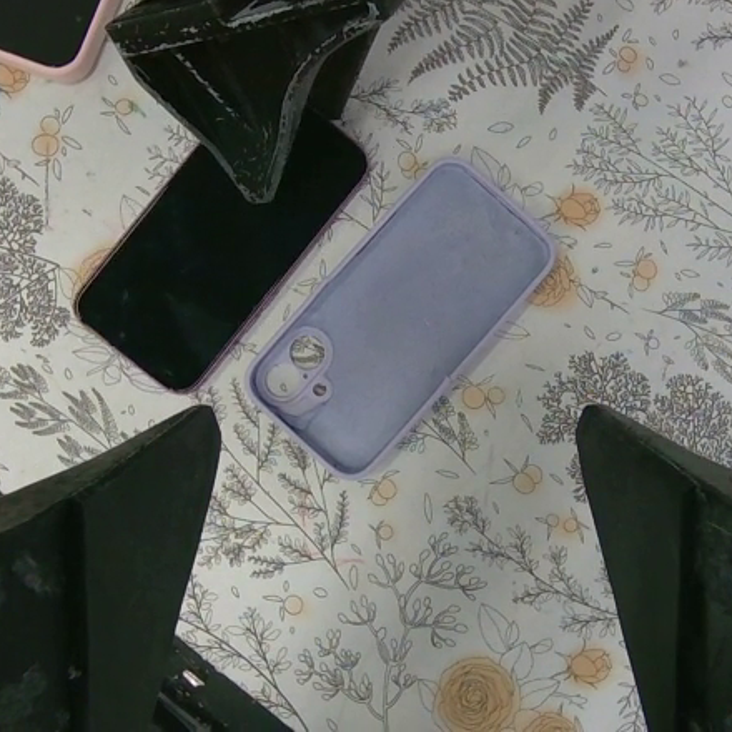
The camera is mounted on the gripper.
> Compute the lateral displacement of the lilac silicone case near (421, 295) from the center of the fingertips. (Unit: inches)
0.5 inches right
> Compute the lateral displacement of the pink case near (82, 65) from the center of the fingertips. (Unit: inches)
5.9 inches left
> Compute the lateral displacement of the phone near (200, 262) from the center of the fingertips. (Unit: inches)
3.6 inches left
> What's the forward offset of the pink case near (82, 65) from the fingertips along the tool axis? (Unit: inches)
8.5 inches
> Would a 10 inches advance of the TCP along its approach vector fall short of the phone near (200, 262)? Return a boolean.
false
> Is the lilac silicone case near (421, 295) still farther away than 8 inches along the line the tool tip is pointing? Return a boolean.
false
